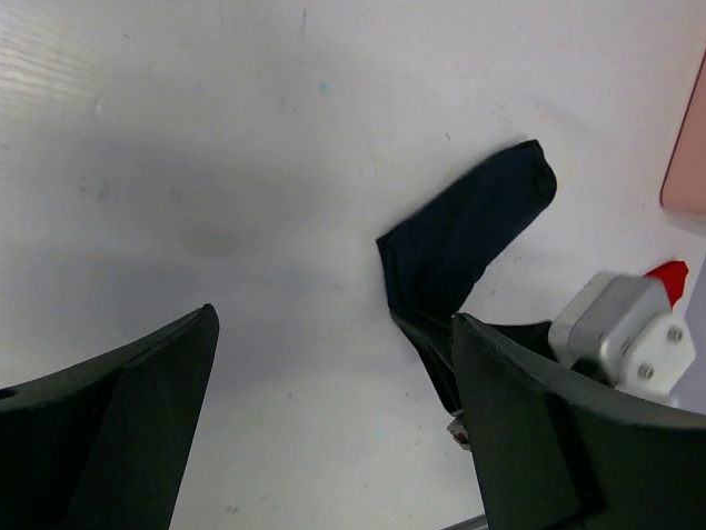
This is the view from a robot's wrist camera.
Operator: i need the depth for the spot at pixel (396, 259)
Robot: About 29.3 cm
Operator: Order the spot at pixel (562, 376) and the spot at pixel (212, 190) by distance to the camera: which is closest?
Robot: The spot at pixel (562, 376)
Operator: Is the spot at pixel (497, 287) or is the spot at pixel (278, 445) the farther one from the camera?
Robot: The spot at pixel (497, 287)
Operator: How far away from the viewer does the spot at pixel (400, 362) sit?
Robot: About 33.7 cm
Operator: What is the depth value of the spot at pixel (538, 192)?
Robot: About 35.3 cm
Operator: Distance, the spot at pixel (562, 376) to the spot at pixel (212, 190)?
Robot: About 18.7 cm
Operator: Based on this photo, what's the distance between the spot at pixel (497, 287) and the spot at pixel (396, 259)?
Robot: About 13.5 cm
